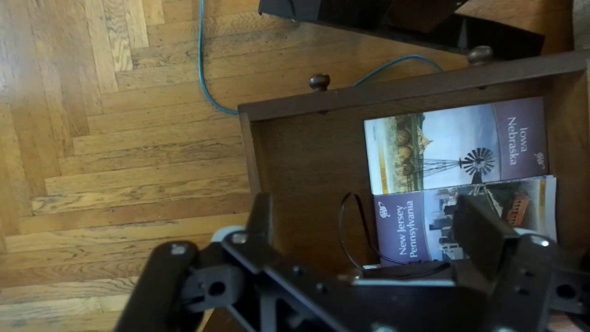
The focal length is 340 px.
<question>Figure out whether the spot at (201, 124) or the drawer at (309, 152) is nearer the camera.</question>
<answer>The drawer at (309, 152).</answer>
